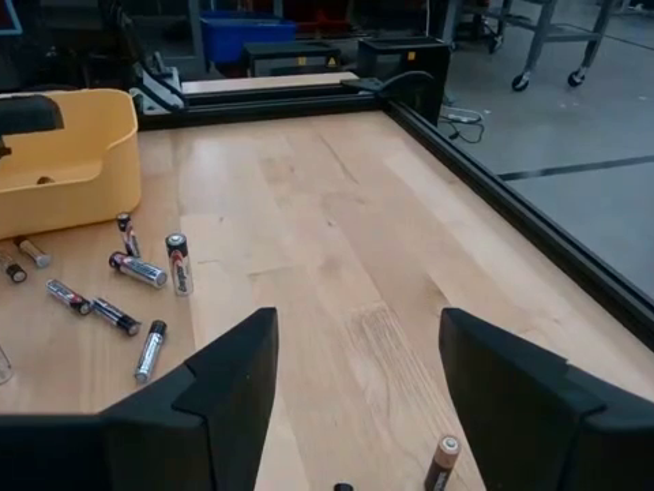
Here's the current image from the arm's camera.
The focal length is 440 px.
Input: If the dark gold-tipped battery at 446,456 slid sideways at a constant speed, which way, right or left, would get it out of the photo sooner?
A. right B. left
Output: A
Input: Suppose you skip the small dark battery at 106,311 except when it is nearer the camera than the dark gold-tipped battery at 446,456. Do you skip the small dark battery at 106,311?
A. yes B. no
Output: A
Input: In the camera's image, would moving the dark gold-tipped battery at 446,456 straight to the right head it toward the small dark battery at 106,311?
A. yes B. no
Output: B
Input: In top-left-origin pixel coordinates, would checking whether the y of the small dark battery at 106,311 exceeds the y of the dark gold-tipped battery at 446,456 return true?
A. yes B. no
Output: B
